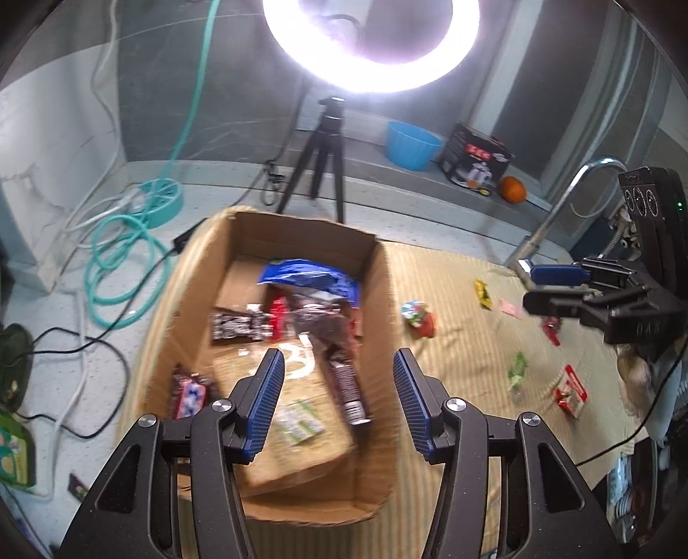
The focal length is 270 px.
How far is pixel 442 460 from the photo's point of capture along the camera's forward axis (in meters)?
0.062

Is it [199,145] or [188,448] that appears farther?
[199,145]

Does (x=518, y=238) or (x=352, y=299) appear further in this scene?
(x=518, y=238)

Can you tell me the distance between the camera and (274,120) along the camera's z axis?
372 mm

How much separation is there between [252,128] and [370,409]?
44.8 centimetres

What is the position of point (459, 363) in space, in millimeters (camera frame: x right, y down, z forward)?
(139, 91, 274)

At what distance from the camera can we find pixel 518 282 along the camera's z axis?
404mm

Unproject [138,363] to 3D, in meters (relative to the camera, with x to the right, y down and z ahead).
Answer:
(-0.193, 0.074, 0.191)

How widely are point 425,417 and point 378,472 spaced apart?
12.3 centimetres

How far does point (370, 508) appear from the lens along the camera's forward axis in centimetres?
12.9

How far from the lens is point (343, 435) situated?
6.70 inches

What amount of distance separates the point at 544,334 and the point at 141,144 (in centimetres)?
82.2

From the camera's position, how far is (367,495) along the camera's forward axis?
15.0 centimetres

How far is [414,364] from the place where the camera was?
102 mm

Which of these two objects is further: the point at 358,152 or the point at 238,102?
the point at 358,152

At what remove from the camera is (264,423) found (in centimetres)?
8.1

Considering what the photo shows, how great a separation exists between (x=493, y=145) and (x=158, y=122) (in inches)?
25.19
